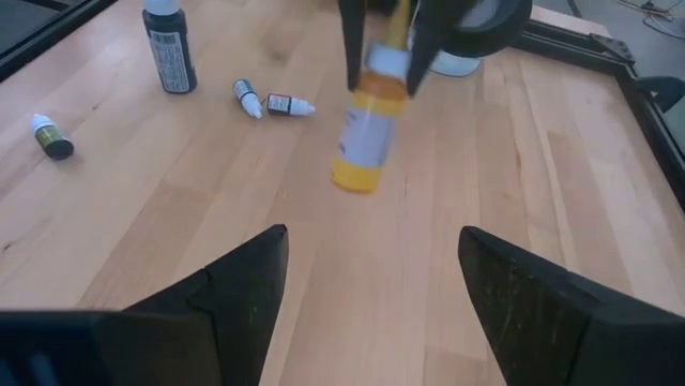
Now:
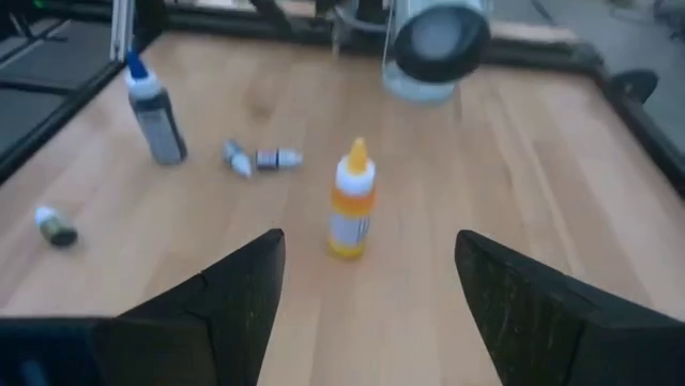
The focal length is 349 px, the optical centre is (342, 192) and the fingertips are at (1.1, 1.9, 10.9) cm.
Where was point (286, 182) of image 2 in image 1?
[296, 132]
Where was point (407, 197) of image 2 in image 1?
[415, 170]
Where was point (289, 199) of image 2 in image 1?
[297, 151]
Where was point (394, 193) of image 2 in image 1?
[403, 165]
